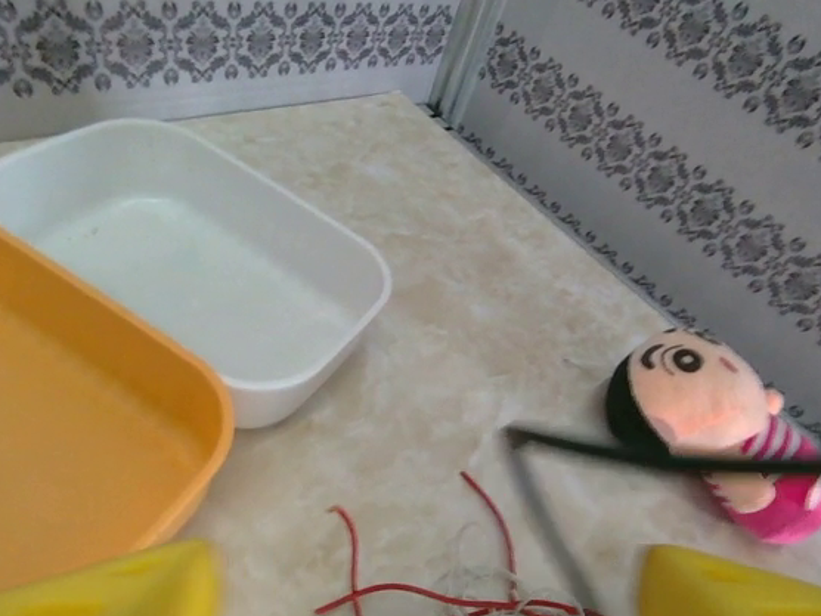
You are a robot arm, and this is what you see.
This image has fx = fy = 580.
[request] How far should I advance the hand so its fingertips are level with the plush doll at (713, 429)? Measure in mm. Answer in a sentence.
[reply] The along-axis distance from the fingertips to the plush doll at (713, 429) works out to 265 millimeters.
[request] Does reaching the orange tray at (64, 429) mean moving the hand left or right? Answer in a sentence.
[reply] Horizontally, the orange tray at (64, 429) is offset from the gripper to the left.
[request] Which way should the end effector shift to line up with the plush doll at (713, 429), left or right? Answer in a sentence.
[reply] In the photo, the plush doll at (713, 429) is found to the right of the gripper.
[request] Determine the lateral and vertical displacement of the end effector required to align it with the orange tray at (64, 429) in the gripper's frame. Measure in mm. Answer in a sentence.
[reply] The alignment correction needed for the orange tray at (64, 429) in the gripper frame is 203 millimeters to the left and 105 millimeters down.
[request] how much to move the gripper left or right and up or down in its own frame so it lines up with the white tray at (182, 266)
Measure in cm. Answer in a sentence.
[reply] The sideways and vertical offset from the gripper's axis to the white tray at (182, 266) is 18 centimeters to the left and 5 centimeters down.
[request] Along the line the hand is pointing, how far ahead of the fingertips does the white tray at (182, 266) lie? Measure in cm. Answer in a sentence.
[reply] The forward distance from the fingertips along the gripper's pointing direction to the white tray at (182, 266) is 34 centimeters.
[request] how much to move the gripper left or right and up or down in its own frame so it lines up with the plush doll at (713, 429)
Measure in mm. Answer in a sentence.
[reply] The in-plane displacement from the gripper axis to the plush doll at (713, 429) amounts to 195 millimeters to the right and 143 millimeters down.
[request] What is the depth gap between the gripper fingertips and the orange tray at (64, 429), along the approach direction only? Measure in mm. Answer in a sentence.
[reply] Measured along the approach axis, the fingertips are short of the orange tray at (64, 429) by 202 millimeters.
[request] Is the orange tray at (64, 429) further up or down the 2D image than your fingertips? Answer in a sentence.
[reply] The orange tray at (64, 429) is further up in the 2D image.
